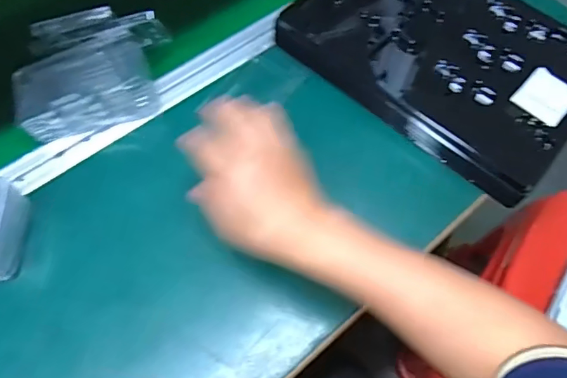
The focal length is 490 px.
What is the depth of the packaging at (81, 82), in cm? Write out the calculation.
Opposite edges: (11, 79), (153, 80)
True size: about 14.7 cm
Size in pixels = sqrt((153 - 11)^2 + (80 - 79)^2) = 142 px
Depth = focal length * true size / size in pixels = 490 * 14.7 / 142 = 50.7 cm
